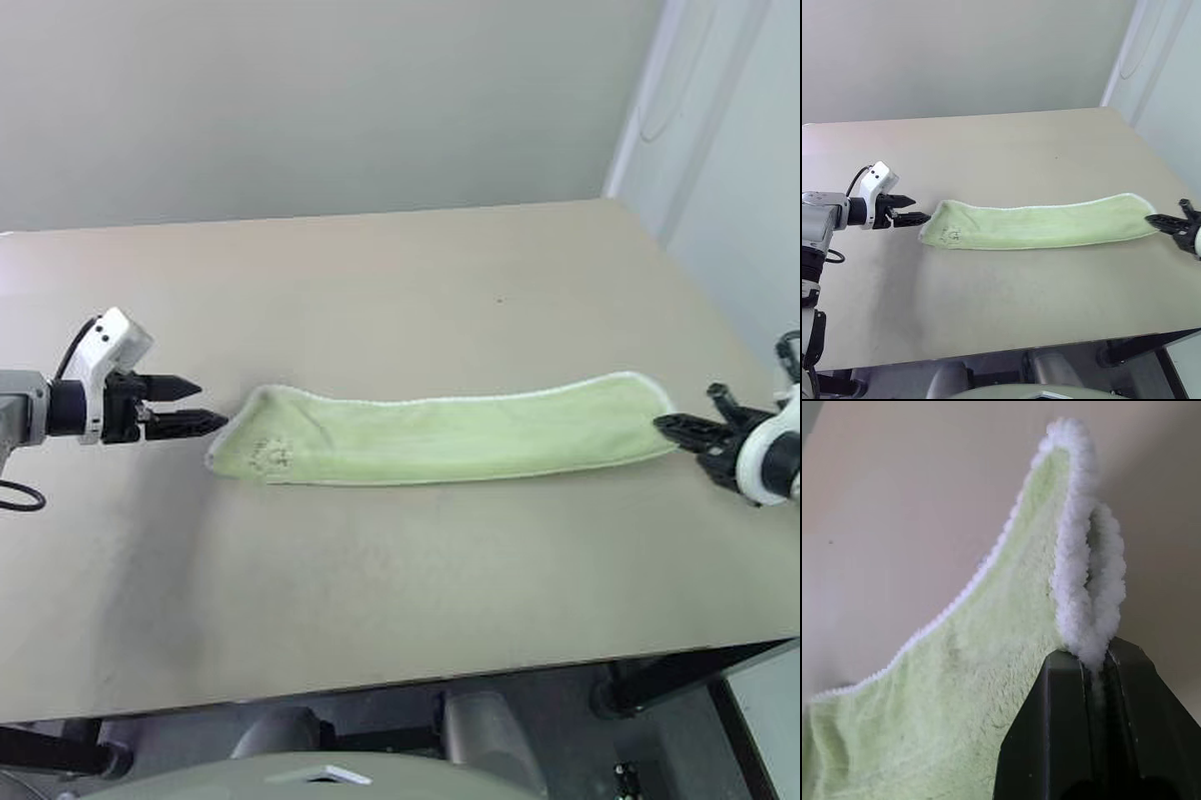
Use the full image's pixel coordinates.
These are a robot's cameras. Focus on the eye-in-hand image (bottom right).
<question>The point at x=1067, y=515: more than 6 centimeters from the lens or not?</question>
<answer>Yes</answer>
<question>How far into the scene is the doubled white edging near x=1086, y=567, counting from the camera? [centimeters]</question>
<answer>It's roughly 9.0 centimeters from the lens.</answer>
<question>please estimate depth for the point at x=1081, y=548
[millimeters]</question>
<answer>About 91 millimeters.</answer>
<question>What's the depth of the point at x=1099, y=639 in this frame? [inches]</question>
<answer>Approximately 3.2 inches.</answer>
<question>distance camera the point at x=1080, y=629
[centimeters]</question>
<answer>The camera is 8.1 centimeters from the point at x=1080, y=629.</answer>
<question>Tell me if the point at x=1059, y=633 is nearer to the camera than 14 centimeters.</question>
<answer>Yes</answer>
